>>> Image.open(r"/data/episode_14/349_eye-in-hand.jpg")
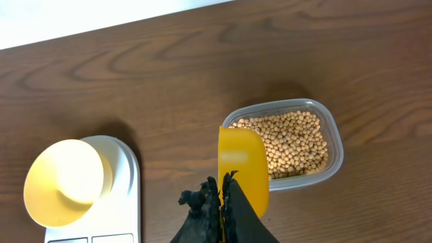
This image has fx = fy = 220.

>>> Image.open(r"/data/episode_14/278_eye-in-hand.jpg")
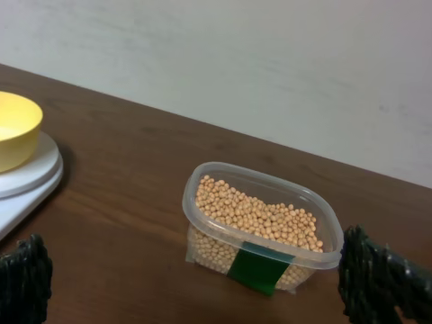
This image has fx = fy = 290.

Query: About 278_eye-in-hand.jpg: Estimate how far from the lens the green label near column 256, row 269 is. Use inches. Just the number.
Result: 11.0
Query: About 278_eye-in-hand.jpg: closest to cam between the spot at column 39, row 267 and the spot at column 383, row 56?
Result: spot at column 39, row 267
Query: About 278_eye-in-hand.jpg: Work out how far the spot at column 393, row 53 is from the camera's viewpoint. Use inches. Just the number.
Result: 20.7
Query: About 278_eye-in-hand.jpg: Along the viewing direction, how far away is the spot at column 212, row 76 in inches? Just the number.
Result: 22.3
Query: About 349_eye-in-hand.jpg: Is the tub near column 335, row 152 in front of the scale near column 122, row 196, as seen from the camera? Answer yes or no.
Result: Yes
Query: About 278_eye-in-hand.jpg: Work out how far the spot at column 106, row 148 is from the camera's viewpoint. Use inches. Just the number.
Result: 17.0
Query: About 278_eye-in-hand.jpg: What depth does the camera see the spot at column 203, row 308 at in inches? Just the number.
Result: 10.3
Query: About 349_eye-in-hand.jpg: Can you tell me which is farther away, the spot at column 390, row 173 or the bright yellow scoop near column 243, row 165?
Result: spot at column 390, row 173
